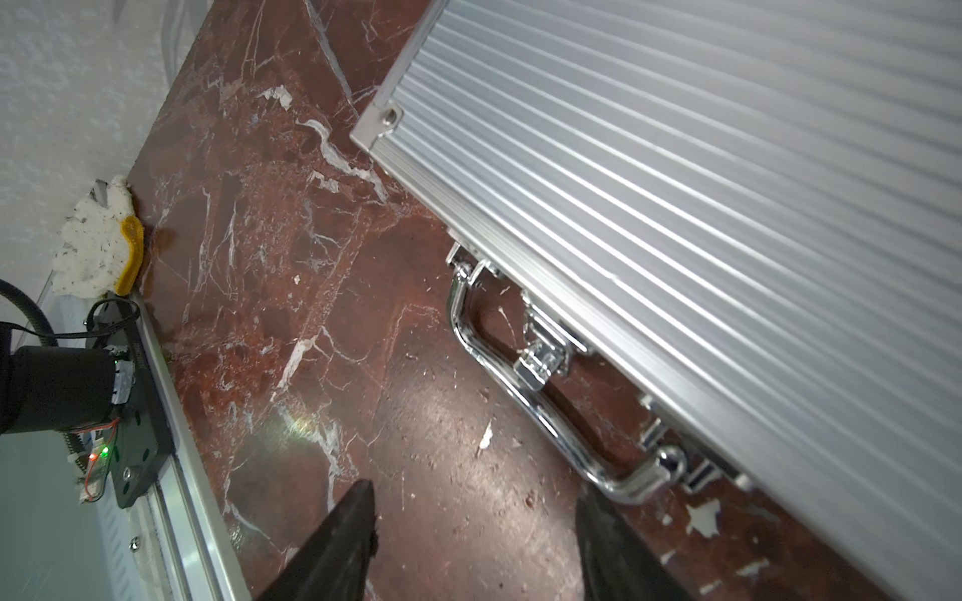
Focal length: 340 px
the chrome metal handle near x=629, y=489 side relative to gripper (left/right): Right
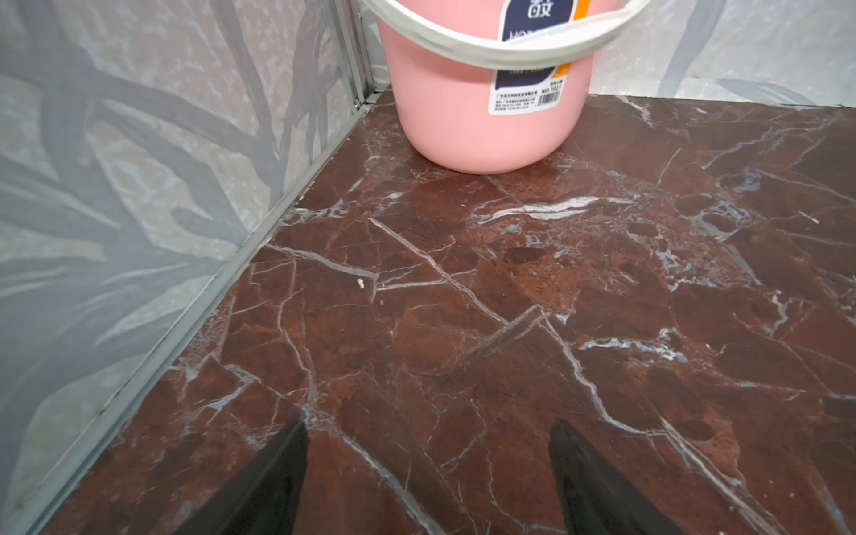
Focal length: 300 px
the handle near x=557, y=45 side relative to gripper (left/right): Right
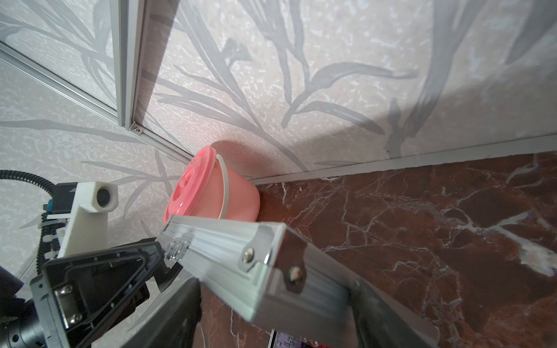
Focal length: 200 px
the pink bucket near x=213, y=192 side relative to gripper (left/right): Left
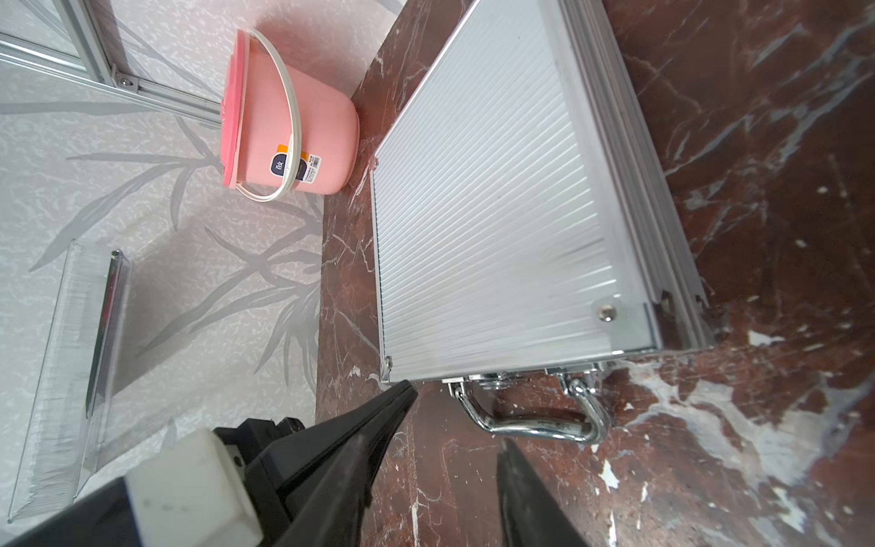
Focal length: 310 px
the chrome metal handle near x=588, y=431 side relative to gripper (left/right): Right
